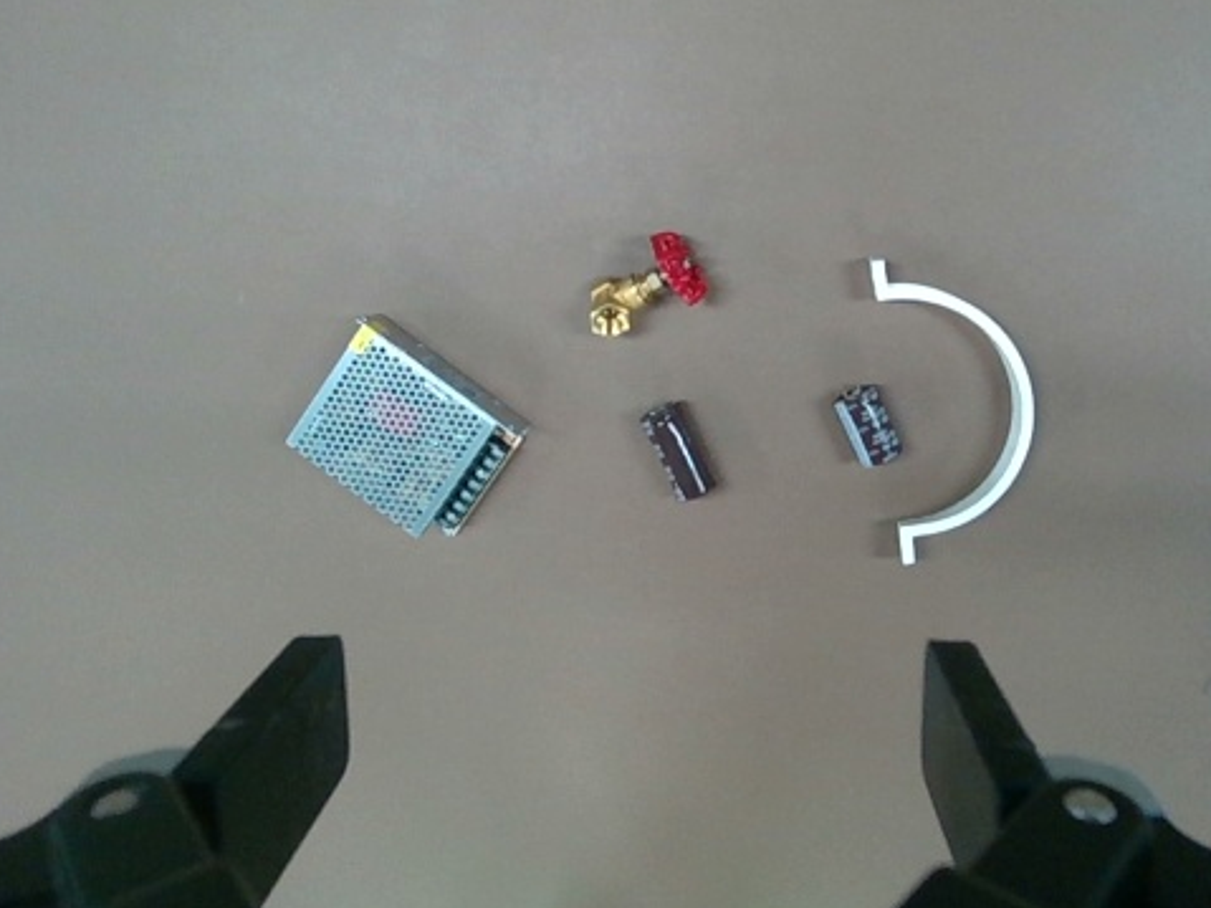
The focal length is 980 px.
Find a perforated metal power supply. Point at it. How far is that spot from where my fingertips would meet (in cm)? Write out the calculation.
Where the fingertips would meet: at (634, 694), depth ≈ 16.4 cm
Perforated metal power supply: at (398, 426), depth ≈ 64.4 cm
Ahead = object depth − fingertip depth = 64.4 − 16.4 = 48.0 cm
Right of the fingertips ≈ -18.5 cm
Down from the fingertips ≈ 0.5 cm
Distance = √(ahead² + right² + down²) = √(48.0² + (-18.5)² + 0.5²) = 51.4 cm
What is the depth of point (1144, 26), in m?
0.609
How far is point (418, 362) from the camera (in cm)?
63.5
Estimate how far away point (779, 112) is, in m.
0.634
